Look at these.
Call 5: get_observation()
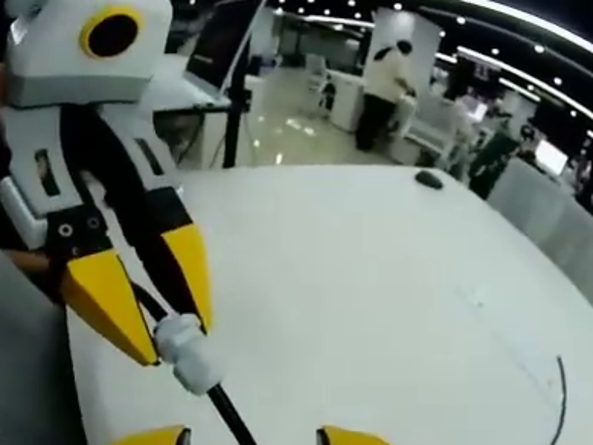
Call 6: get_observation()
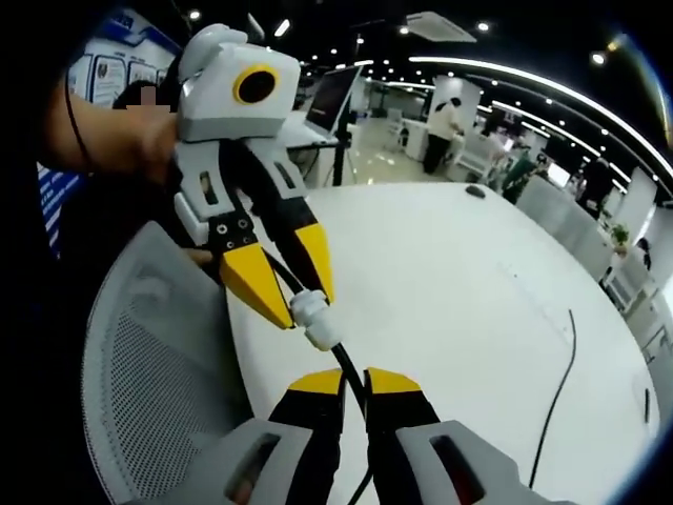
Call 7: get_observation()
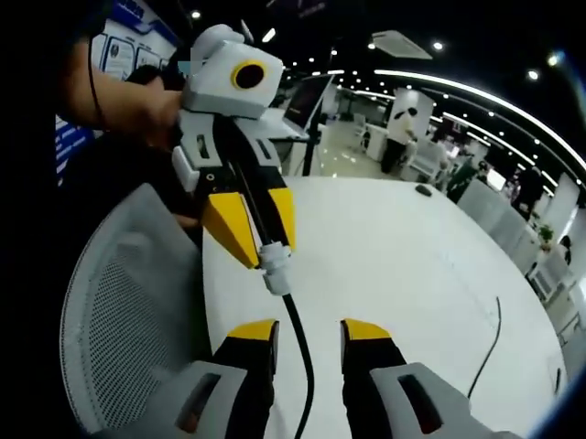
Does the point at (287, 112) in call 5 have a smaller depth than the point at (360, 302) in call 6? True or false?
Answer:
False
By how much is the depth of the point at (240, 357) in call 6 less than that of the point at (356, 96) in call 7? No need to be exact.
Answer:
4.7 metres
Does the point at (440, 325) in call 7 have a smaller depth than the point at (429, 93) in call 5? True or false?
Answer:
True
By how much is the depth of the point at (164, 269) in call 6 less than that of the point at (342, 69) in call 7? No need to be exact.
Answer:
4.2 metres
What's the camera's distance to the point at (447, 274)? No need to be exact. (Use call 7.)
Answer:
~0.4 metres
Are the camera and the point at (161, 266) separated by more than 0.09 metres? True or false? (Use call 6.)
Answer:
True
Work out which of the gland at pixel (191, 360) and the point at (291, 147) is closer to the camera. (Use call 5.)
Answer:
The gland at pixel (191, 360)
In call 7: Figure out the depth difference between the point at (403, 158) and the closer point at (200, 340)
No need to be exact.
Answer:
~3.2 metres
